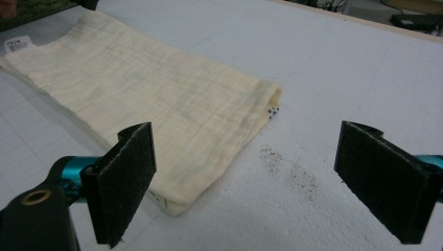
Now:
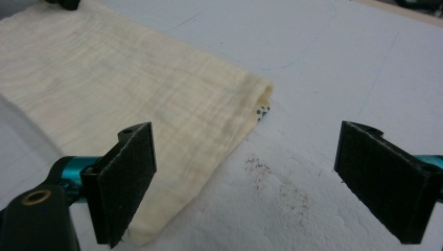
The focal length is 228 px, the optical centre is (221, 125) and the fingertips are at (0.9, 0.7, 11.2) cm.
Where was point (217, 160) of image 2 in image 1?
[237, 148]
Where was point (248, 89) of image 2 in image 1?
[261, 91]
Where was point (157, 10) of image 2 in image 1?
[178, 32]
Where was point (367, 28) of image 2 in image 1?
[361, 43]
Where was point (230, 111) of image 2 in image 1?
[246, 110]
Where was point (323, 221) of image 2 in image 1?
[329, 196]
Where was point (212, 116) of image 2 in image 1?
[231, 114]
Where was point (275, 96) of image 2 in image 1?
[283, 99]
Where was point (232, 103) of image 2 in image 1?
[247, 103]
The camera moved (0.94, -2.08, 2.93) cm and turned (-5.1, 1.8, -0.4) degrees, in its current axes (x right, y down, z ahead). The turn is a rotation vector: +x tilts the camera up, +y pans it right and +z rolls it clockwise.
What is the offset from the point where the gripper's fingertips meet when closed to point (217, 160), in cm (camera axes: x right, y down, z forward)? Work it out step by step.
Same point in image 1: (237, 148)
Lens distortion: small
Without the rotation = (237, 148) rotated by (5.1, -1.8, 0.4) degrees = (230, 128)
Shift in y = 128 - 160 = -32 px
Pixels from centre = 128 - 125 = 3 px
Depth = (focal length * move down - pixels from centre * move ahead) / shift = (228 * (-2.08) - 3 * 2.93) / (-32) = (-474.24 - 8.79) / (-32) = -483.03 / (-32) = 15.1 cm
Right of the camera = (x - centre x) * depth / focal length = (217 - 221) * 15.1 / 228 = -0.3 cm
Down from the camera = (y - centre y) * depth / focal length = (160 - 125) * 15.1 / 228 = 2.3 cm
Offset = (right, down, depth) - fingertips = (-0.3, 2.3, 15.1) - (0.9, 0.7, 11.2) = (-1.2, 1.6, 3.9) cm
Would the fingertips close on that exact spot? no
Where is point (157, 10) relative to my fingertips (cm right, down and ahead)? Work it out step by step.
Same point in image 1: (178, 32)
Lens distortion: small, but the shift is too small to rely on once the turn is undone
Depth by eye ~ 27.9 cm
Right of the camera = (x - centre x) * depth / focal length = (157 - 221) * 27.9 / 228 = -7.8 cm
Down from the camera = (y - centre y) * depth / focal length = (10 - 125) * 27.9 / 228 = -14.1 cm
Offset = (right, down, depth) - fingertips = (-7.8, -14.1, 27.9) - (0.9, 0.7, 11.2) = (-8.7, -14.8, 16.7) cm
Would the fingertips close on that exact spot? no
